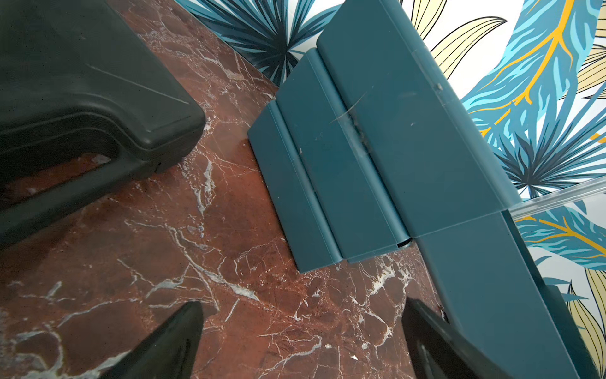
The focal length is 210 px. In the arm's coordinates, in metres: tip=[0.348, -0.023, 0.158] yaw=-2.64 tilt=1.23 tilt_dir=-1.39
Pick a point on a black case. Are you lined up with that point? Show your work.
Black case: at (82, 82)
Going straight down, the gripper lands at: (190, 332)
Offset right in the image ≈ -0.133 m
Offset up in the image ≈ 0.125 m
Image right, in the arm's axes = (cos(yaw), sin(yaw)) = (cos(-2.64), sin(-2.64)) = (-0.877, -0.481)
Image up, in the arm's axes = (-sin(yaw), cos(yaw)) = (0.481, -0.877)
Move = offset right × image right + offset up × image up = -0.133 × (-0.877, -0.481) + 0.125 × (0.481, -0.877) = (0.177, -0.046) m
New position = tip + move = (0.348, -0.023) + (0.177, -0.046) = (0.525, -0.069) m
Distance to move = √(0.177² + (-0.046)²) = 0.183 m
Lined up (within 0.02 m)? 0.183 ≥ 0.02, so no
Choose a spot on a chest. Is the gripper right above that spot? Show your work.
Chest: at (393, 131)
Going straight down, the gripper lands at: (190, 332)
Offset right in the image ≈ 0.062 m
Offset up in the image ≈ 0.124 m
Image right, in the arm's axes = (cos(yaw), sin(yaw)) = (cos(-2.64), sin(-2.64)) = (-0.877, -0.481)
Image up, in the arm's axes = (-sin(yaw), cos(yaw)) = (0.481, -0.877)
Move = offset right × image right + offset up × image up = 0.062 × (-0.877, -0.481) + 0.124 × (0.481, -0.877) = (0.005, -0.139) m
New position = tip + move = (0.348, -0.023) + (0.005, -0.139) = (0.353, -0.162) m
Distance to move = √(0.005² + (-0.139)²) = 0.139 m
Lined up (within 0.02 m)? 0.139 ≥ 0.02, so no
